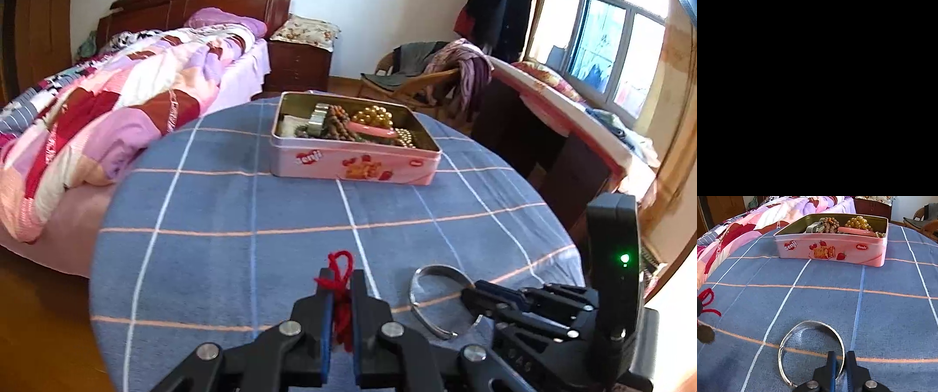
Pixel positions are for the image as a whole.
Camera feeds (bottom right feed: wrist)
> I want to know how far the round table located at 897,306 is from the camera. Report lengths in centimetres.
14.8 centimetres.
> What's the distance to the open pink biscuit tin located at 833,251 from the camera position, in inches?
8.8 inches.
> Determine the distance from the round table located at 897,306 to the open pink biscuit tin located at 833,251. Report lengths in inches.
5.1 inches.
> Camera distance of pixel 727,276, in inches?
10.3 inches.
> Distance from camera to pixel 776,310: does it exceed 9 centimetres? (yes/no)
Yes.
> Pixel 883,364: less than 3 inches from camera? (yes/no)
No.
